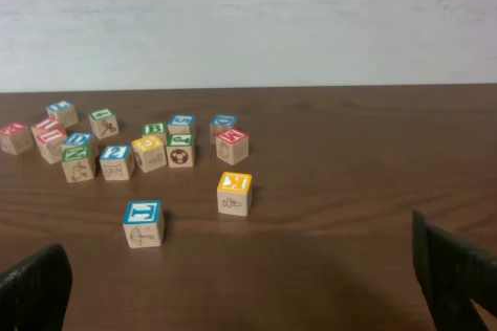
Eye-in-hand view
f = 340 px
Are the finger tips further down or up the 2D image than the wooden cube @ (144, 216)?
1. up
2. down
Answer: 2
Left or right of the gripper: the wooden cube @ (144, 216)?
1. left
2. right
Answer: 1
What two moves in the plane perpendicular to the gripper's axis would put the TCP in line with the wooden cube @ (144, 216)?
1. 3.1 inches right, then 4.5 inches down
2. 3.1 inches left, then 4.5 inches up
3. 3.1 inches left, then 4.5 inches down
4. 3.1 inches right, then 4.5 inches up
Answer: 3
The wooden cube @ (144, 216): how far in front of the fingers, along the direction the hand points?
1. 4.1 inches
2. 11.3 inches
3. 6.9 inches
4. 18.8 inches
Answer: 3
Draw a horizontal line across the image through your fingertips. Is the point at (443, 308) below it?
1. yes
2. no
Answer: 1
